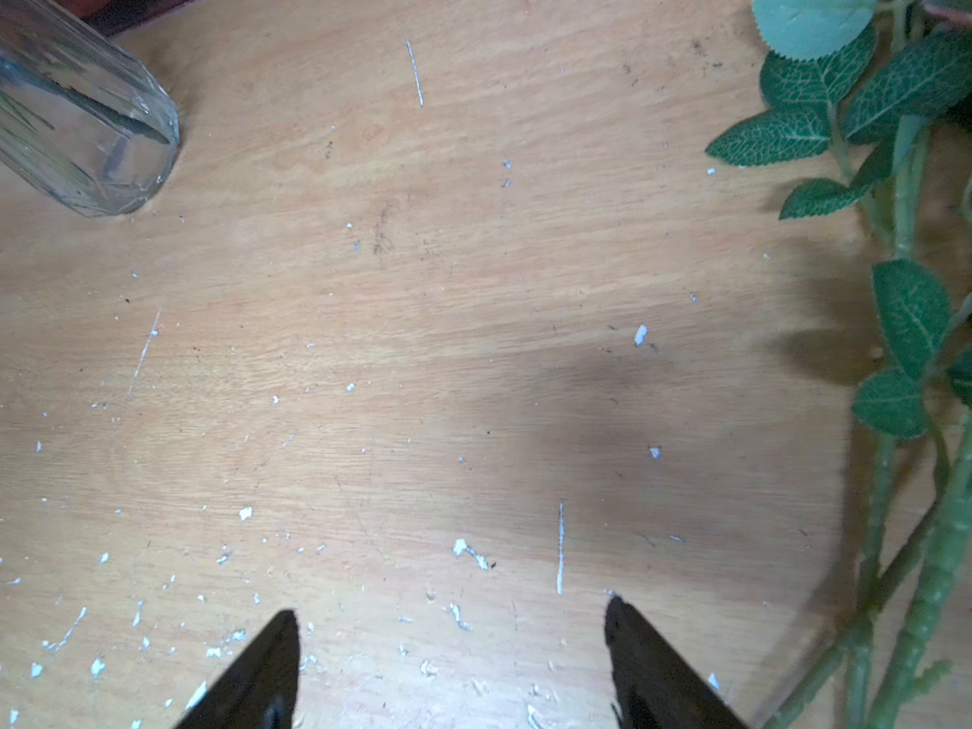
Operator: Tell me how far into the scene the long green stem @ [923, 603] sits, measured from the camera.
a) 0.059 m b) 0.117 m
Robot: b)
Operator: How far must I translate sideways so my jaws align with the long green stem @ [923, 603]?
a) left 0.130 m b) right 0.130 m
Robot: b)
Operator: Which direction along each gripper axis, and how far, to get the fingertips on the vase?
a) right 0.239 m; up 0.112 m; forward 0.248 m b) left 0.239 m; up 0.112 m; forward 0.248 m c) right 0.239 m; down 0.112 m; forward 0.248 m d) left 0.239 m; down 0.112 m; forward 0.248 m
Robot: b)
